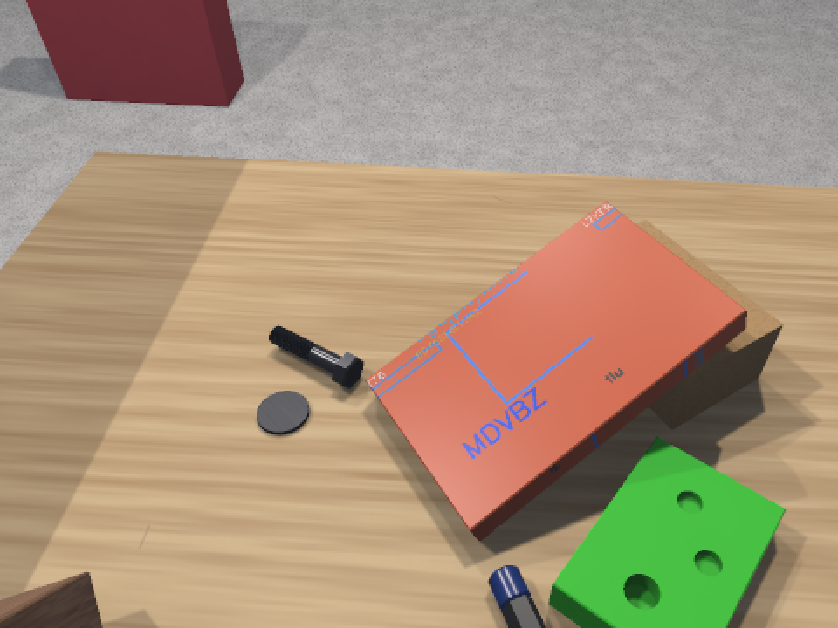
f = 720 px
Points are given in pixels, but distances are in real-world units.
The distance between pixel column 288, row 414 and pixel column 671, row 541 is 145 mm.
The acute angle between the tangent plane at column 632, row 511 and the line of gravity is 90 deg.
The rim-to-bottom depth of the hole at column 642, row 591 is 8 mm.
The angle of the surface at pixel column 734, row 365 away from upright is 0 deg.
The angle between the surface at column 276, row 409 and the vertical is 90 deg.
